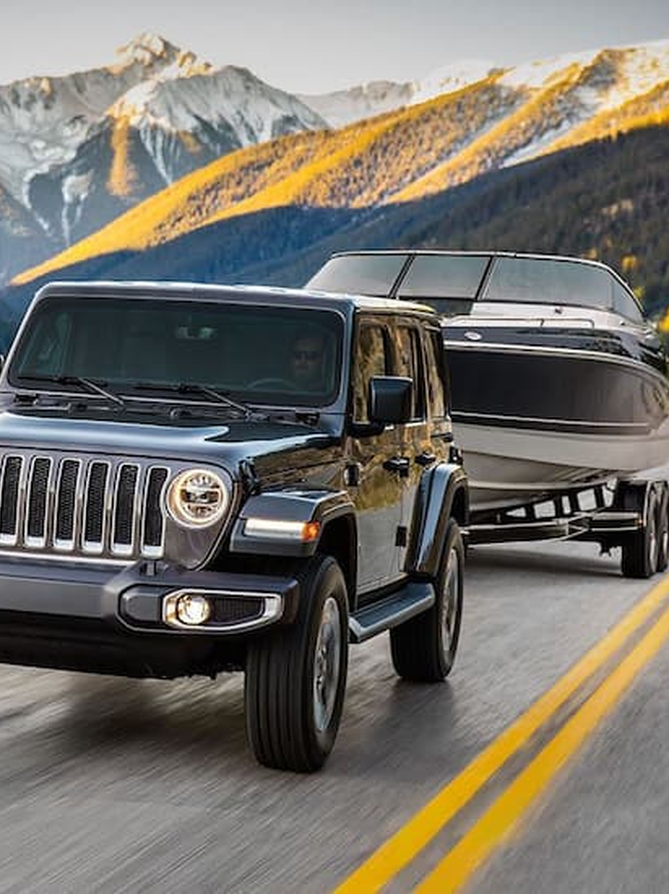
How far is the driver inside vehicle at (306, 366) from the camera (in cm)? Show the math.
Endpoints: (308, 335), (308, 390)
Real size ≈ 24.4 cm
Size in pixels = 390 − 335 = 55 px
Focal length ≈ 1640 px
Distance from the camera = focal length × real size / size in pixels = 1640 × 24.4 / 55 = 727.6 cm
